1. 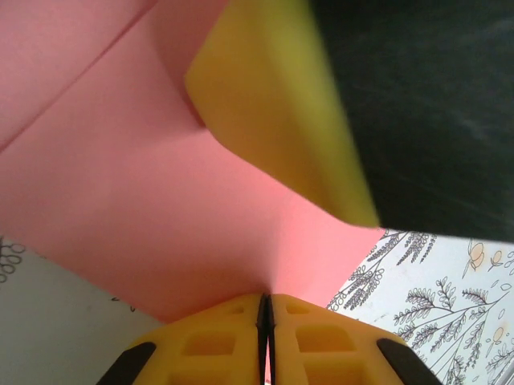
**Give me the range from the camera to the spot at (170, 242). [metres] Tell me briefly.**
Maybe 0.077 meters.

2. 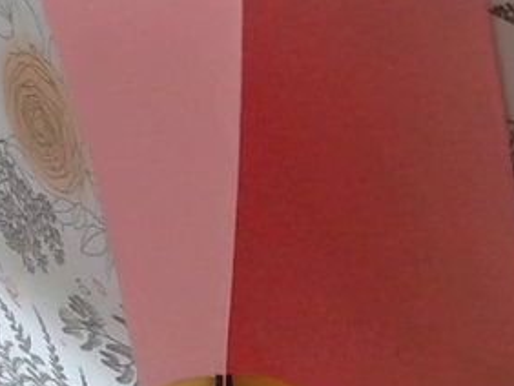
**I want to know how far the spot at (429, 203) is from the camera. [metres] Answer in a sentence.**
The spot at (429, 203) sits about 0.100 meters away.

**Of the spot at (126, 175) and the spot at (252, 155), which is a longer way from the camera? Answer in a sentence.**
The spot at (126, 175) is the more distant one.

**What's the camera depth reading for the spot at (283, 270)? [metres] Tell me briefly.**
Estimated at 0.128 meters.

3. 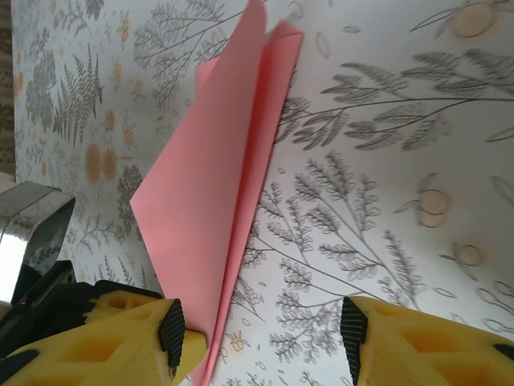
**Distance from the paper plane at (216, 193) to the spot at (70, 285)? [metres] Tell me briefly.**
Roughly 0.104 meters in a straight line.

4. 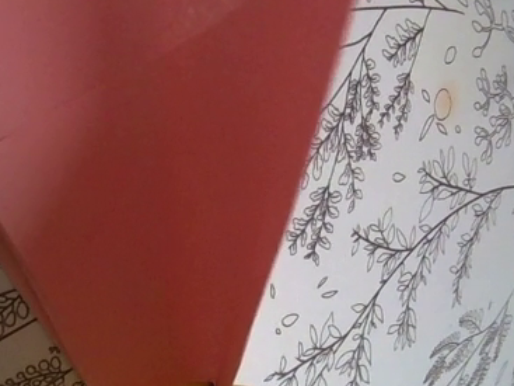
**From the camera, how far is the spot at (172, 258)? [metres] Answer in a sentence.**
It's 0.094 meters away.

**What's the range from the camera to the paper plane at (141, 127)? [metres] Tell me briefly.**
About 0.088 meters.

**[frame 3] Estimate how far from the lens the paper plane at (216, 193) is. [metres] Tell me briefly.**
Maybe 0.148 meters.

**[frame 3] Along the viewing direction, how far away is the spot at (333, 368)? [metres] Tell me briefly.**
About 0.139 meters.

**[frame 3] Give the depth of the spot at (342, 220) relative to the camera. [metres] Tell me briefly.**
0.134 meters from the camera.

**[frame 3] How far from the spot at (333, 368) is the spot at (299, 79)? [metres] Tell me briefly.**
Best guess: 0.131 meters.

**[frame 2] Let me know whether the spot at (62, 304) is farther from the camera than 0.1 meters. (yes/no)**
yes

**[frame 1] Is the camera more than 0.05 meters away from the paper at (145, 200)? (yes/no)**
yes

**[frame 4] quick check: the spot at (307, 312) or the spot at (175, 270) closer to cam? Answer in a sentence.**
The spot at (175, 270) is closer.

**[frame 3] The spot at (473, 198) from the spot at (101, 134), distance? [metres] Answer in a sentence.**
I'd say 0.300 meters.

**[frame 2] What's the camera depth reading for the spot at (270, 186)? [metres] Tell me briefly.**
0.122 meters.

